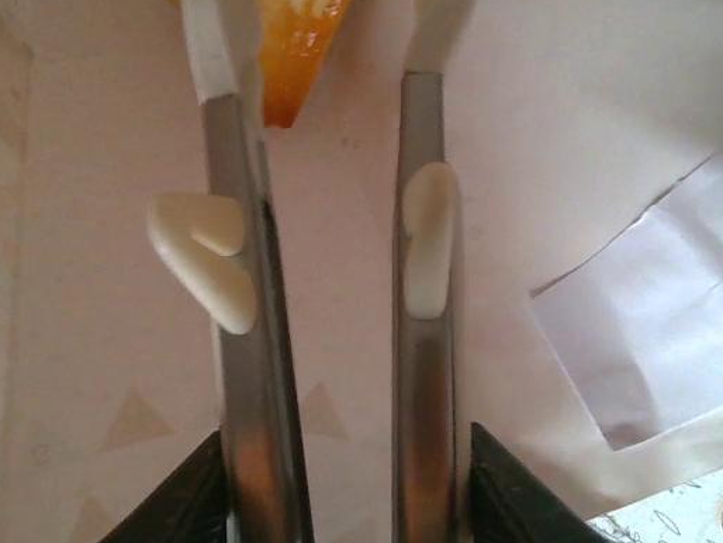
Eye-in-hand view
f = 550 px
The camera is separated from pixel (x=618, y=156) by 15 centimeters.
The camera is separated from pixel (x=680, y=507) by 18 centimeters.
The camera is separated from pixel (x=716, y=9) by 11 centimeters.
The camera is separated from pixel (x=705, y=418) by 16 centimeters.
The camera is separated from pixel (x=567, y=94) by 15 centimeters.
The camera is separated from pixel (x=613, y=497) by 20 centimeters.
